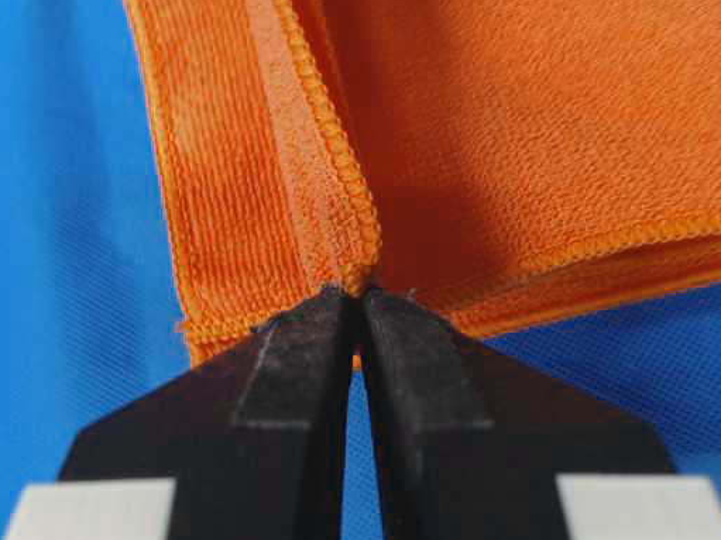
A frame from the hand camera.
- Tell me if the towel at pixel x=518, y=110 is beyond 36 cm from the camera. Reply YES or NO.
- NO
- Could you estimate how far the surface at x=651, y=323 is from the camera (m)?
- 0.194 m
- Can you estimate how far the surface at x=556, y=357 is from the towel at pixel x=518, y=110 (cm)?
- 5.4 cm
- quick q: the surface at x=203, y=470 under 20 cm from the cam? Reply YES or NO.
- YES
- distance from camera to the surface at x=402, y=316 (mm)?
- 139 mm
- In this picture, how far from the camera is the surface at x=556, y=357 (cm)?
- 19.6 cm
